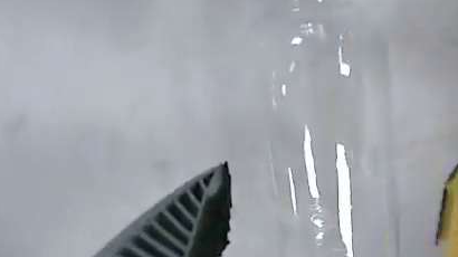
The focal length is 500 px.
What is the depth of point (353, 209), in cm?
19.3
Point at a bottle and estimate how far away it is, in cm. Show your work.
Position in the image: (328, 132)
Endpoints: (269, 142), (389, 134)
Span in the image = √((389 - 269)² + (142 - 134)²) = 120 px
Actual span ≈ 4.5 cm
Distance = focal length × actual span / span in the image = 500 × 4.5 / 120 = 18.8 cm
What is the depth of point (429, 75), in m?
0.18
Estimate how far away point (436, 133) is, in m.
0.19
